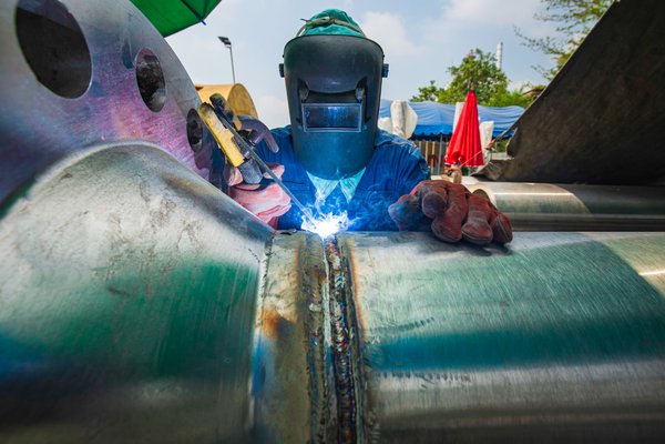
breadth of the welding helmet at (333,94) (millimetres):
192
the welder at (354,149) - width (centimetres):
40.9
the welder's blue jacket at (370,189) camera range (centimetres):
104.0
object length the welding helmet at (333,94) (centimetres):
35.6
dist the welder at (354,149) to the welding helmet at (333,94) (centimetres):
13.3
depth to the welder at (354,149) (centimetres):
90.8
